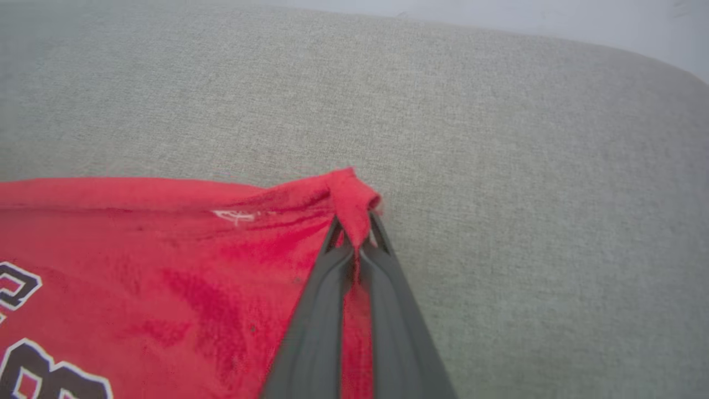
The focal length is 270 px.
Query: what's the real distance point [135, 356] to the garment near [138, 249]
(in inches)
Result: Roughly 2.4 in in a straight line.
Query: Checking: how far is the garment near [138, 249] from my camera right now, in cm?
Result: Depth: 16.3 cm.
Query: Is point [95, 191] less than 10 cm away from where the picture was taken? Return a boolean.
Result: False
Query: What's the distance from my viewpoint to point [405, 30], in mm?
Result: Depth: 263 mm.
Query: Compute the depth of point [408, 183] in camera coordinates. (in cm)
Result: Roughly 17.9 cm from the viewpoint.
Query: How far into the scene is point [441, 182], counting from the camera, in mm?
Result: Looks like 179 mm.
